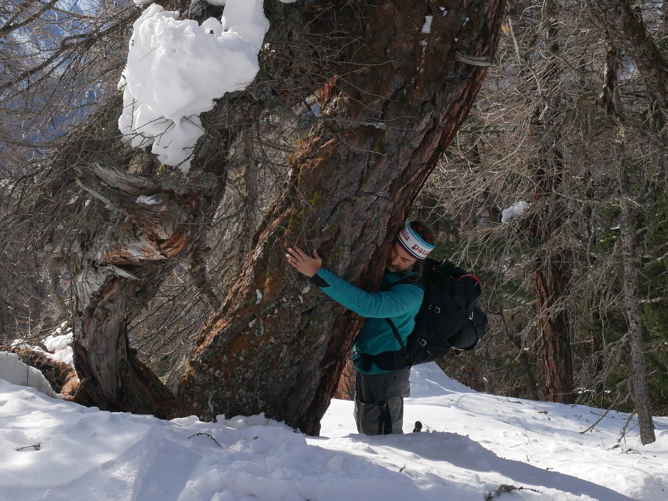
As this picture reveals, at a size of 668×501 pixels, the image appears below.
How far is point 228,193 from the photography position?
5088 millimetres

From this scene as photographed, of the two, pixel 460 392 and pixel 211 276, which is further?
pixel 460 392

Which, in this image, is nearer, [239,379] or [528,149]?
[239,379]

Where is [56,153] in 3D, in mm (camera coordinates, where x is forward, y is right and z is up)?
(3715, -1515, 528)

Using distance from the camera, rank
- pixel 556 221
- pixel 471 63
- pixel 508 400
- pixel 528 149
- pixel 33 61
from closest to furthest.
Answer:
pixel 471 63
pixel 33 61
pixel 528 149
pixel 508 400
pixel 556 221

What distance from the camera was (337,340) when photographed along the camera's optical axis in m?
4.06

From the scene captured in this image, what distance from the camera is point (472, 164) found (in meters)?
8.71

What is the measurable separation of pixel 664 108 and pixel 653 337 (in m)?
8.85

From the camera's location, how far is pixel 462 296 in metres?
4.19

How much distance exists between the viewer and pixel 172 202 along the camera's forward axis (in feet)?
11.6

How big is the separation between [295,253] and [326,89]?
38.7 inches

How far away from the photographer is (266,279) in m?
3.84

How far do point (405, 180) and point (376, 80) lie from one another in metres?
0.56

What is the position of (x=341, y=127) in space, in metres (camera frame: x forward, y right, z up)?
(3.74, 0.04, 0.66)

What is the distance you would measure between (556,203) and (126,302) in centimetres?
698

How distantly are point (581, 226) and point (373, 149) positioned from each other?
18.7 feet

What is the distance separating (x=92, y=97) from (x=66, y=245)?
2.81 metres

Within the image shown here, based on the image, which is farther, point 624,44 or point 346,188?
point 624,44

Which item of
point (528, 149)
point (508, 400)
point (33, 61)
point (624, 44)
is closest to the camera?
point (624, 44)

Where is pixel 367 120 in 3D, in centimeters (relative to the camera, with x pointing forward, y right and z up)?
(358, 17, 67)

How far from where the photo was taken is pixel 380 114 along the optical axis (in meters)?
3.68

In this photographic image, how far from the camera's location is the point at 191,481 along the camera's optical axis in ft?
9.57

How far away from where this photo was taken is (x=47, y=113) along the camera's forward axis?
15.0 ft
